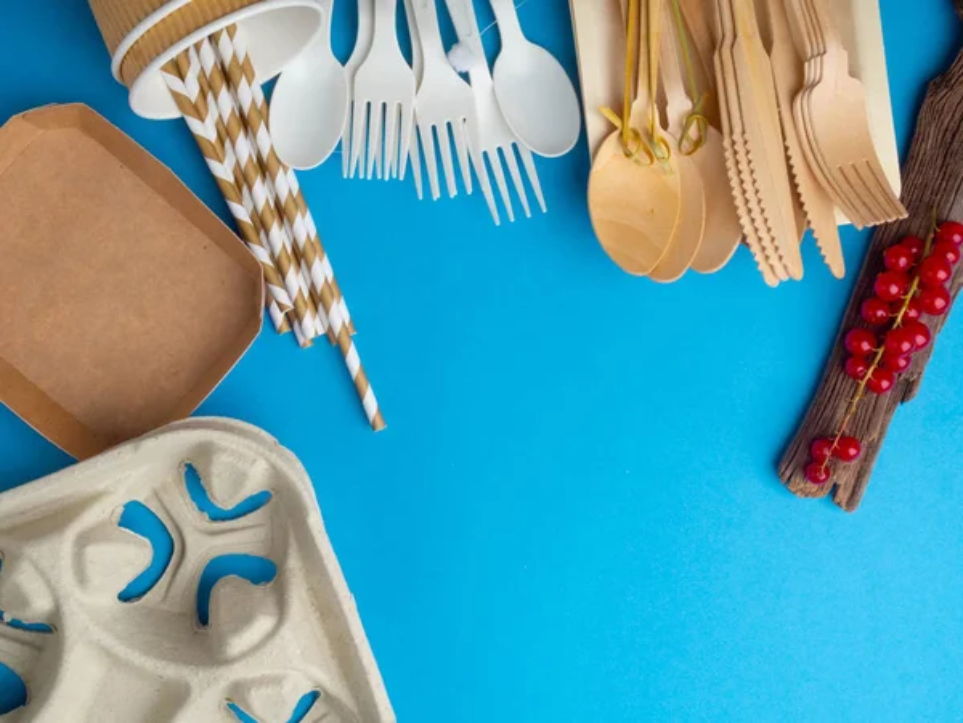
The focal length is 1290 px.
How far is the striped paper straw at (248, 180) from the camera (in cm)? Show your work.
Edge pixels: (182, 50), (312, 340)
Real size ~ 11.1 cm
Apparent size = sqrt((312 - 182)**2 + (340 - 50)**2) = 318 px
Depth = focal length * real size / apparent size = 1290 * 11.1 / 318 = 45.0 cm
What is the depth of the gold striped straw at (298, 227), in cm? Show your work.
Edge pixels: (222, 32), (378, 430)
Real size ~ 15.5 cm
Apparent size = sqrt((378 - 222)**2 + (430 - 32)**2) = 427 px
Depth = focal length * real size / apparent size = 1290 * 15.5 / 427 = 46.8 cm
